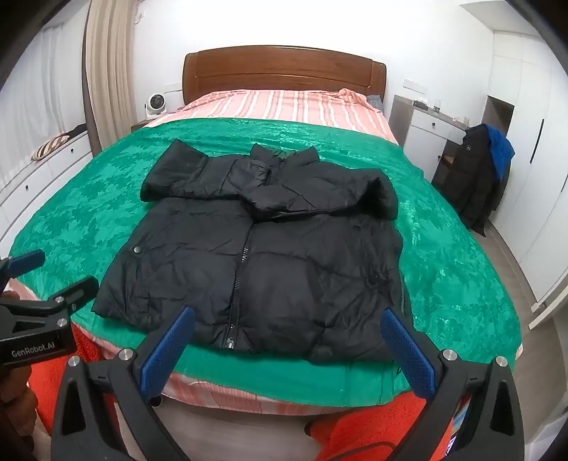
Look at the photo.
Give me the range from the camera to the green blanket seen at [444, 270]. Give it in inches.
14.5
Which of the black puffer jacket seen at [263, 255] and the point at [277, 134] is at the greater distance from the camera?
point at [277, 134]
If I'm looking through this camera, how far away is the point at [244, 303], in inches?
10.0
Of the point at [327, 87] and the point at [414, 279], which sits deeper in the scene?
point at [327, 87]
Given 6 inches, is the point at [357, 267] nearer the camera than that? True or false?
False.
